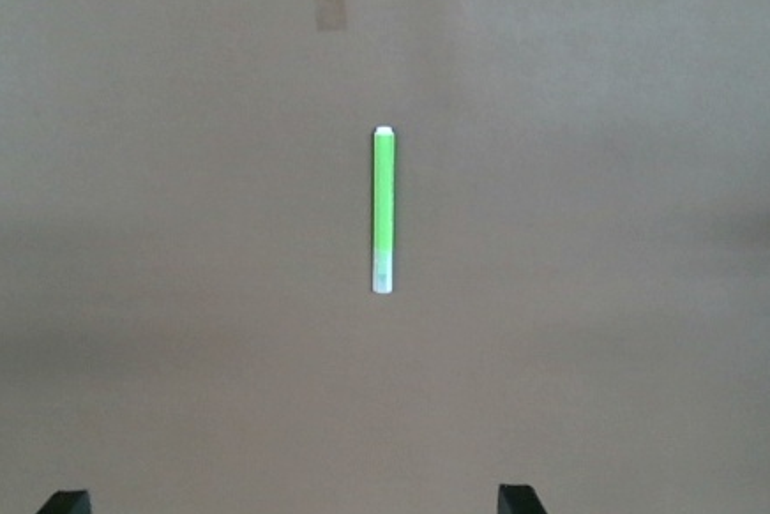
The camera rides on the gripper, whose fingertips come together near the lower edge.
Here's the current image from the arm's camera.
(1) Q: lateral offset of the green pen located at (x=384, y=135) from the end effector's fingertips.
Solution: right: 4.3 cm
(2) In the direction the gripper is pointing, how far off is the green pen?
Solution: roughly 38.0 cm
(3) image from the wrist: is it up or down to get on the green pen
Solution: up
